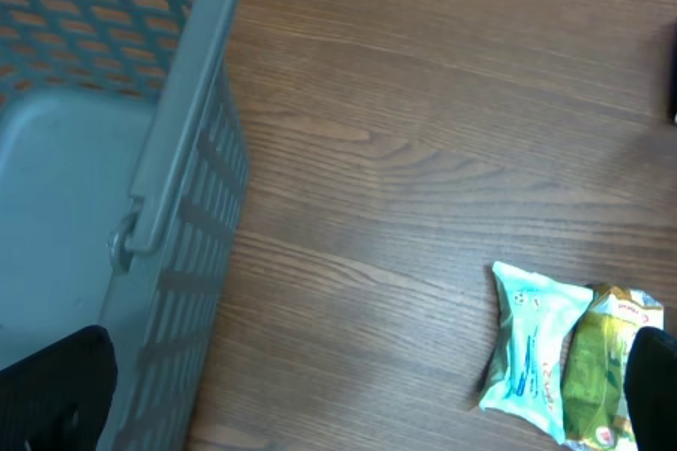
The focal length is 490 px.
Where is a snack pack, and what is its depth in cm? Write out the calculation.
Location: (545, 302)
Opposite edges: (516, 414), (543, 277)
Apparent size = sqrt((543 - 516)^2 + (414 - 277)^2) = 140 px
Real size ≈ 11.6 cm
Depth = focal length * real size / apparent size = 490 * 11.6 / 140 = 40.6 cm
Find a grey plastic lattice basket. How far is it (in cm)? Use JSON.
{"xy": [65, 152], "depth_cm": 45.6}
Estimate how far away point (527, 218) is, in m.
0.459
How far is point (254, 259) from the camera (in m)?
0.444
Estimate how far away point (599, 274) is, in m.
0.447
